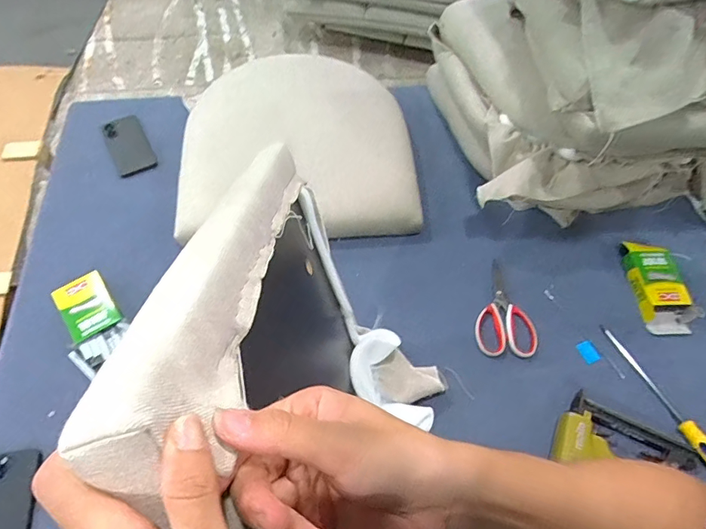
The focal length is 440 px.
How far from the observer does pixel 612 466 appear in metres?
0.312

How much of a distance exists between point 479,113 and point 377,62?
158.6 centimetres

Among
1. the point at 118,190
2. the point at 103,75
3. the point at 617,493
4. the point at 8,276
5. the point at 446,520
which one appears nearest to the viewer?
the point at 446,520

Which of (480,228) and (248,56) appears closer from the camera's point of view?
(480,228)

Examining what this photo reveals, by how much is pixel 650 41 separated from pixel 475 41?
34.6 cm

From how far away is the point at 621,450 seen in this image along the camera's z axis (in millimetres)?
664

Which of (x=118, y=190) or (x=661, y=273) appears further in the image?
(x=118, y=190)

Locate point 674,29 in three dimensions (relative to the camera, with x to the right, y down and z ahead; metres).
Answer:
(0.395, -0.290, 0.544)

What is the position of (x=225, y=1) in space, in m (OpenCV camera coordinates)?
(-0.698, -1.448, 2.433)

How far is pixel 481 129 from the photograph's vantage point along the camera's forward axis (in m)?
0.835

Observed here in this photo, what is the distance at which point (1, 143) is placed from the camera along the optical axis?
0.924 m

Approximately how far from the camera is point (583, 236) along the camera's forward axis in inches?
33.28

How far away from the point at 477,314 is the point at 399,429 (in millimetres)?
570

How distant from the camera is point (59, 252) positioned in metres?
0.804

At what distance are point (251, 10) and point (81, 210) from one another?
1994mm

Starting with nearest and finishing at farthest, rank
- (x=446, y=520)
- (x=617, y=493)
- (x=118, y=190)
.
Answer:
1. (x=446, y=520)
2. (x=617, y=493)
3. (x=118, y=190)

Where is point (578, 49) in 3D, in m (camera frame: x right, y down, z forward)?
(0.296, -0.282, 0.581)

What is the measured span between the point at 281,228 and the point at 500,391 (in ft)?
1.560

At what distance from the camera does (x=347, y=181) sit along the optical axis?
82.4 centimetres

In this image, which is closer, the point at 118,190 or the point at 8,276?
the point at 8,276

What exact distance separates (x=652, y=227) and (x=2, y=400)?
1172 millimetres

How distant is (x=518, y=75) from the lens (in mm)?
797

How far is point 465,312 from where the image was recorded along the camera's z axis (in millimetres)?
770
